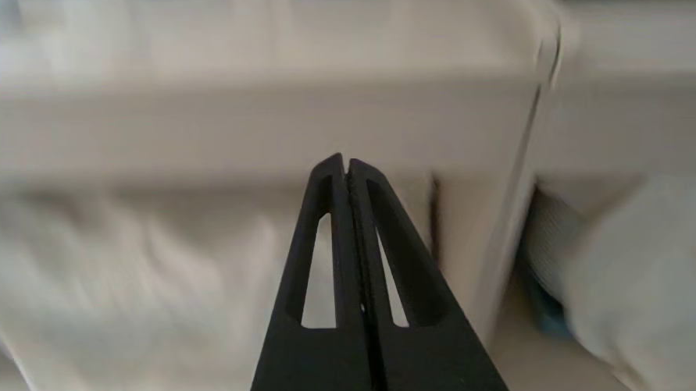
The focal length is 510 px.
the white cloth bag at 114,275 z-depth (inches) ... 27.4
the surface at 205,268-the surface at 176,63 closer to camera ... surface at 176,63
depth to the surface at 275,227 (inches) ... 26.3
